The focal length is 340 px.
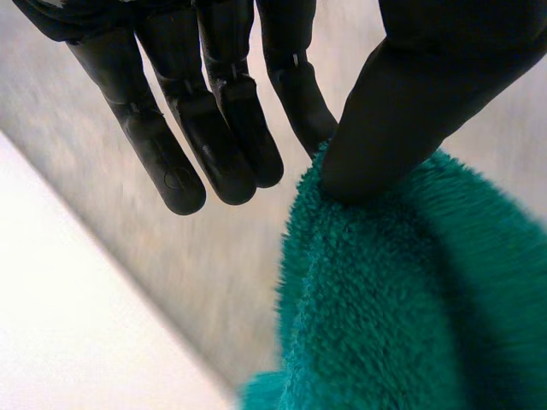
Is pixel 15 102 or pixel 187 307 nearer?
pixel 187 307

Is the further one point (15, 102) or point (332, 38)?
point (15, 102)

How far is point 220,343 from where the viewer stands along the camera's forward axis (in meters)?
0.54

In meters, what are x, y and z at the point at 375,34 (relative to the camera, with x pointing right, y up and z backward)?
(0.172, 0.295, -0.566)

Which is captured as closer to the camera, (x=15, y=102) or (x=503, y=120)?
(x=503, y=120)

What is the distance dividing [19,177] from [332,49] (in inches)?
25.55

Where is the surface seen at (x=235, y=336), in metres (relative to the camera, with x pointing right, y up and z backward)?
(-0.062, -0.206, -0.538)

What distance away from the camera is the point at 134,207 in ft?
2.03

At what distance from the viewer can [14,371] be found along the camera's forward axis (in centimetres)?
53.8

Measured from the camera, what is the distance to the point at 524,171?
1.568ft

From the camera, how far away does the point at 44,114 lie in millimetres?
705

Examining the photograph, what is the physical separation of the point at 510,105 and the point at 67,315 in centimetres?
78.3

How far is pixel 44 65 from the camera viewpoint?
727 mm

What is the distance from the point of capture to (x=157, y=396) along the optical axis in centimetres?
51.4

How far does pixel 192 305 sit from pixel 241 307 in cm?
8.6

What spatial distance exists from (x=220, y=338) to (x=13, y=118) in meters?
0.66

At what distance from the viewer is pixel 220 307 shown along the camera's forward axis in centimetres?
55.1

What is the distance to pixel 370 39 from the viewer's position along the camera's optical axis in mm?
567

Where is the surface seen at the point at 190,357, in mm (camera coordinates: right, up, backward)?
(-137, -243, -542)

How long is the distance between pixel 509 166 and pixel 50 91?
872 mm
